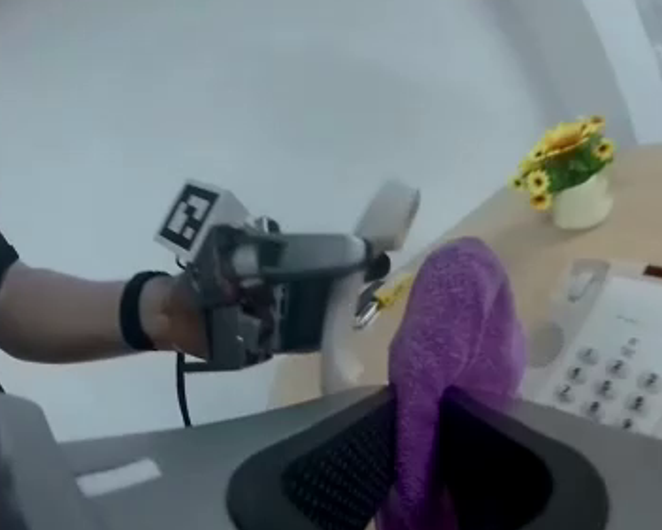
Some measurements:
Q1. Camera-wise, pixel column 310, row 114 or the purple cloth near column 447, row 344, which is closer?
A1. purple cloth near column 447, row 344

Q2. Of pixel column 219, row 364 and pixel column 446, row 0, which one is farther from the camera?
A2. pixel column 446, row 0

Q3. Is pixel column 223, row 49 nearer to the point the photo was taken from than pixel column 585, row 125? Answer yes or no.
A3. no

